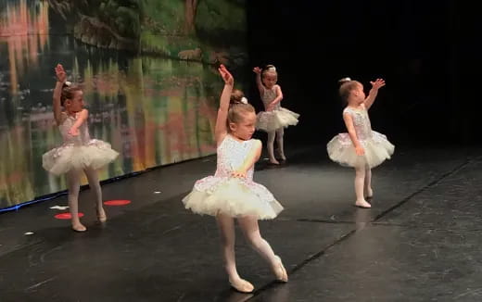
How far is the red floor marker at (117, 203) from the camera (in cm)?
645.7
